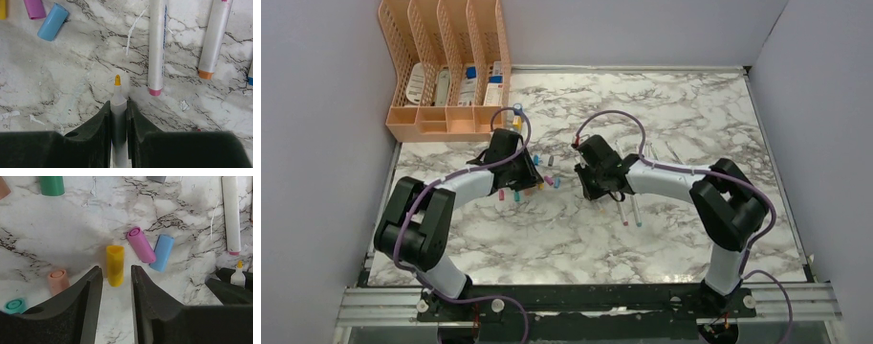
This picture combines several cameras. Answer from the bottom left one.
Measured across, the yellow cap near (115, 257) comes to 13 mm.
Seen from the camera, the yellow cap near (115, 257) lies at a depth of 151 mm.
